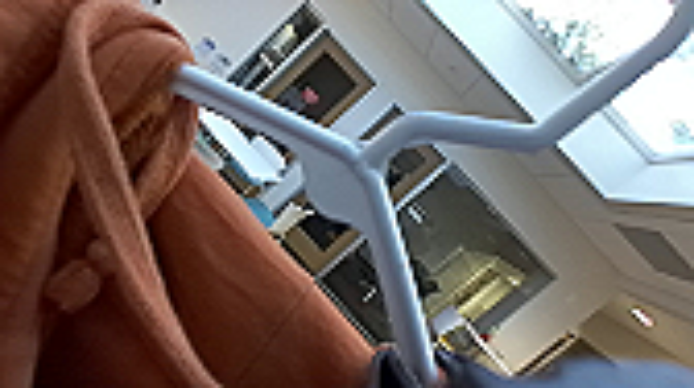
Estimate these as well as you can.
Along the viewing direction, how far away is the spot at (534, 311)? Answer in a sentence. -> The estimated depth of the spot at (534, 311) from the camera is 3.69 m.
